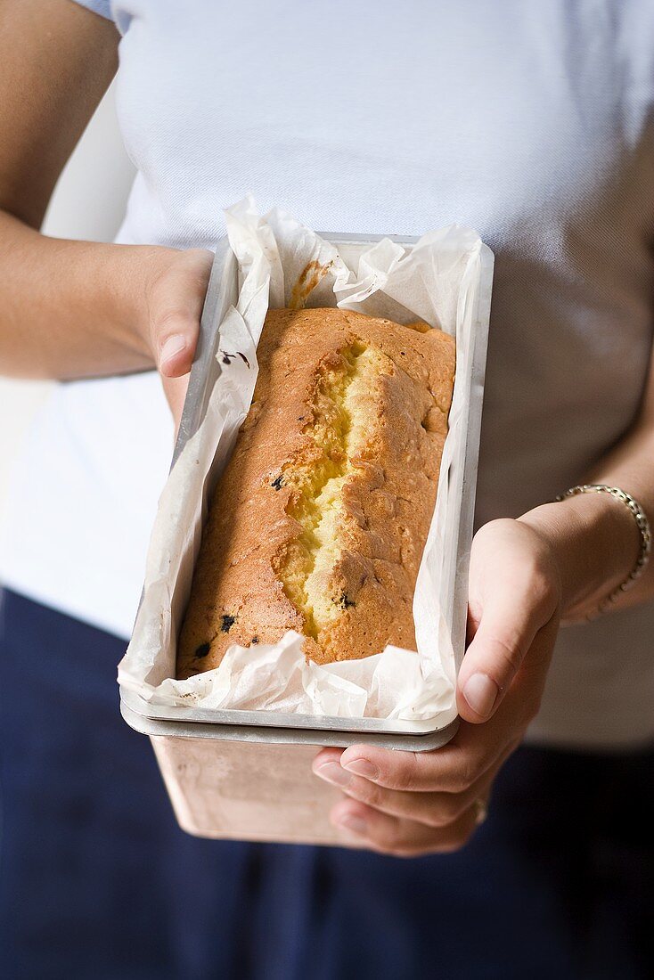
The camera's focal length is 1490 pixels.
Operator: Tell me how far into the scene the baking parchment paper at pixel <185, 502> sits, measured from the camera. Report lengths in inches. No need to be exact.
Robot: Maybe 22in.
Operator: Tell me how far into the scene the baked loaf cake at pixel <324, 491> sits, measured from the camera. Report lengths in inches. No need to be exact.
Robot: Maybe 23in.
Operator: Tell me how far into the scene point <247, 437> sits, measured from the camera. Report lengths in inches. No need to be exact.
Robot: Maybe 24in.
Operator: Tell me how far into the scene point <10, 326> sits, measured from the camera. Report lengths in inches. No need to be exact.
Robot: Maybe 28in.
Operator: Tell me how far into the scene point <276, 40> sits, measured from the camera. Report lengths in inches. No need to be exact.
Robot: Maybe 25in.
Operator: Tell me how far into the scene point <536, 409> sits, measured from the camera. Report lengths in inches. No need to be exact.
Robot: Maybe 26in.
